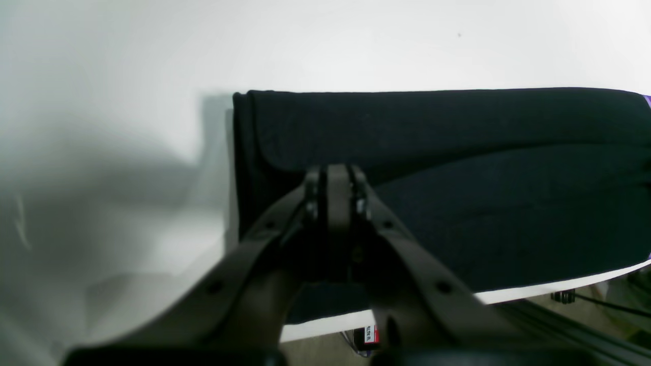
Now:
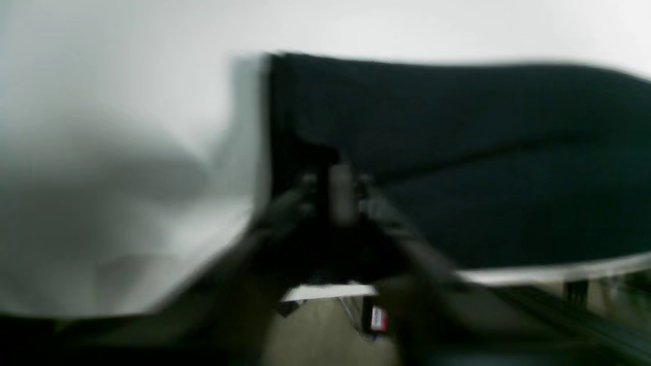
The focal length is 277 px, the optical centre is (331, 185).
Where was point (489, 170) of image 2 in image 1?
[451, 201]
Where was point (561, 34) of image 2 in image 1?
[512, 62]
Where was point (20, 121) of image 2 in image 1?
out of view
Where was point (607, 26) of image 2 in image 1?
[555, 50]
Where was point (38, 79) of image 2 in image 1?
out of view
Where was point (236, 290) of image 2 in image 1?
on the gripper
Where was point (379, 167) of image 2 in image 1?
hidden
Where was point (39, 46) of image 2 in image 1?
out of view
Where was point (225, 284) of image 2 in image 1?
on the gripper
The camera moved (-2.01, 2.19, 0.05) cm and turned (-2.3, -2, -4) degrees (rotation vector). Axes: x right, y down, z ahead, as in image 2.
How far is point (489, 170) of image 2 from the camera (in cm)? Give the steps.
Match in image 1: (451, 201)
Lens distortion: small
Corrected for the turn = (451, 201) rotated by (2.3, 2, 4) degrees = (461, 199)
Disparity in y = 199 - 170 = 29 px
Pixels from centre = 199 - 185 = 14 px
Depth = (focal length · move down - pixels from centre · move ahead) / disparity = (277 · 2.19 - 14 · 0.05) / 29 = (606.63 - 0.7) / 29 = 605.93 / 29 = 20.9 cm
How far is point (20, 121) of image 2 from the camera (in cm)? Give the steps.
Match in image 1: out of view, so can't triangulate
Depth by eye ≈ 17.8 cm
